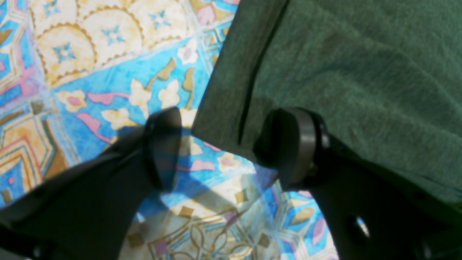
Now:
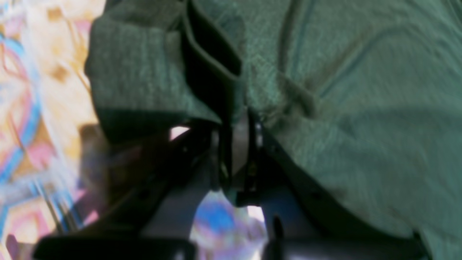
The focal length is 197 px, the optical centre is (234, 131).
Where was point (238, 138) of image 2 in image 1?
moved
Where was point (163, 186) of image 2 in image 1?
on the gripper
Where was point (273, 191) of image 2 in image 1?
on the gripper
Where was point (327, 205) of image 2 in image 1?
on the gripper
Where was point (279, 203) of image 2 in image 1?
on the gripper
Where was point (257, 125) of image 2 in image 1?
moved
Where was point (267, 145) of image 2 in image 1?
on the gripper
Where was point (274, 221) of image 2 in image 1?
on the gripper
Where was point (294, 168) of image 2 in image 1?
on the gripper
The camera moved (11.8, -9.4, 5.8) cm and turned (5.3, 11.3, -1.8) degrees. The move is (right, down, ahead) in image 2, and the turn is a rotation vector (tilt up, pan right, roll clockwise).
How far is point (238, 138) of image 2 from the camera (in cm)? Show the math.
In image 1: it moved, so can't triangulate
Depth ≈ 9.6 cm
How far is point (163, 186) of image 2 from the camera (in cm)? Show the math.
In image 1: it moves with the camera, so can't triangulate
Depth ≈ 6.5 cm
